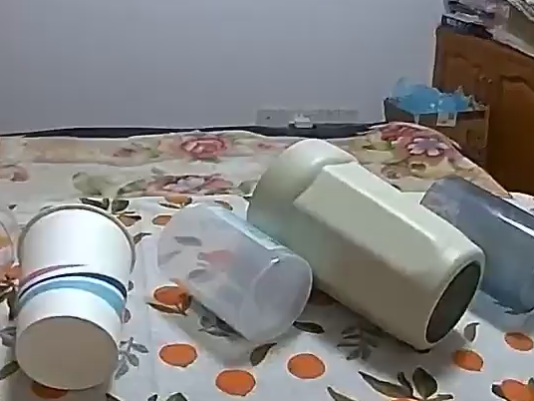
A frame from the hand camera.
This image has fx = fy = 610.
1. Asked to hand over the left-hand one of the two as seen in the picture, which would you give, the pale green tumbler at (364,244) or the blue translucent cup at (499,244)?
the pale green tumbler
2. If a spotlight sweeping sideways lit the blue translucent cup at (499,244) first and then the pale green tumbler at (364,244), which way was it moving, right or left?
left
